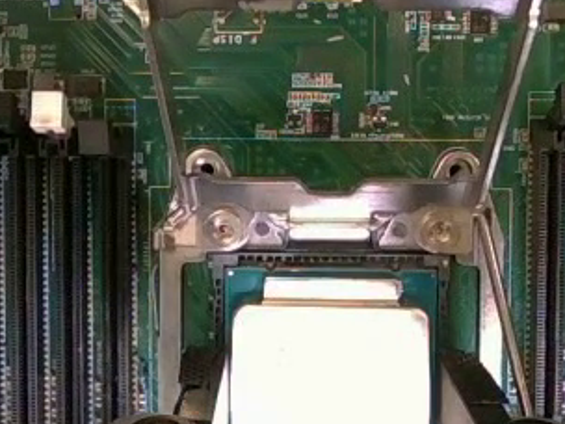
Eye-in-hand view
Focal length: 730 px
For this image, determine the depth of the surface at (484,276). Round it.

16 cm

what depth is the open socket at (324,235) at
Round it.

16 cm

What's the z-distance of the surface at (84,4) from the camera? Round it.

16 cm

